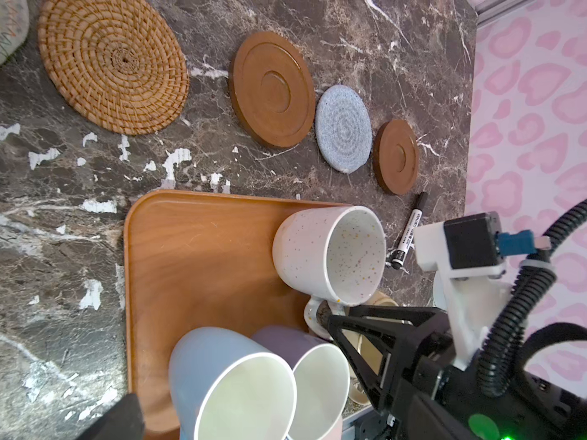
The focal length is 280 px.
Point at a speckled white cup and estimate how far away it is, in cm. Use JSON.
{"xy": [329, 228], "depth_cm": 24.6}
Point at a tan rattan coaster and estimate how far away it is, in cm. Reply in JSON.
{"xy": [112, 56], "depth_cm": 22.1}
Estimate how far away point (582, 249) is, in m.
0.529
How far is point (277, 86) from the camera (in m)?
0.309
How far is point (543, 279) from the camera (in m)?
0.154
